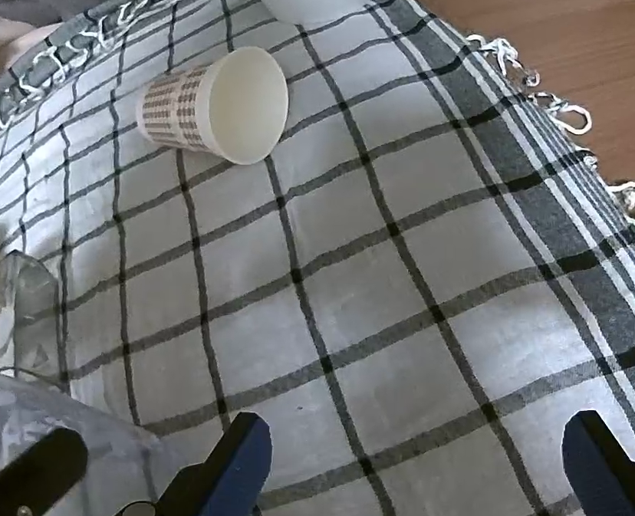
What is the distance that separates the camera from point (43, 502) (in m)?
0.11

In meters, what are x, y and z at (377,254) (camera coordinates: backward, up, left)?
(-0.247, 0.002, -0.031)

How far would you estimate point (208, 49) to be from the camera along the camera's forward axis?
1.314 ft

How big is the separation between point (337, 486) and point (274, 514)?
35 mm

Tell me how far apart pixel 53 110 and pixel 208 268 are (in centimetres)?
34.7

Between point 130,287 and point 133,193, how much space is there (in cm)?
8.1

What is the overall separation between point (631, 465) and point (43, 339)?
13.58 inches

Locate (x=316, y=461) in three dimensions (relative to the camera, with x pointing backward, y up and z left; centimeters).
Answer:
(-20.6, -9.4, 0.3)

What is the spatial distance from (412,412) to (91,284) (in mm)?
233

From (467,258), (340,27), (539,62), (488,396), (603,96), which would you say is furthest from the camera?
(340,27)

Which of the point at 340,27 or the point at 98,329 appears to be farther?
the point at 340,27

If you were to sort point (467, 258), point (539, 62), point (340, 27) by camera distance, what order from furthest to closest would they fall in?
point (340, 27) → point (539, 62) → point (467, 258)

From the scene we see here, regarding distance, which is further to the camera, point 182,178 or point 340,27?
point 340,27

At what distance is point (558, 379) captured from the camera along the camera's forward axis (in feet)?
0.61

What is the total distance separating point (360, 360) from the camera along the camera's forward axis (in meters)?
0.22

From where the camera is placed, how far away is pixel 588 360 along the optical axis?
7.34 inches

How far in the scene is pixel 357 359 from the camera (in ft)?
0.73

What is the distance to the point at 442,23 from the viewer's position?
31.4 centimetres

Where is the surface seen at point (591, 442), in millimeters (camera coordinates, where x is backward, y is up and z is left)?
(-80, -38, -56)

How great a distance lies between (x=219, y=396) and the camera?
9.34 inches

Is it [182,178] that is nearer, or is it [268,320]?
[268,320]

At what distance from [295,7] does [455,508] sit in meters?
0.38

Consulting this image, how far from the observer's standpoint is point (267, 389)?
0.756 ft
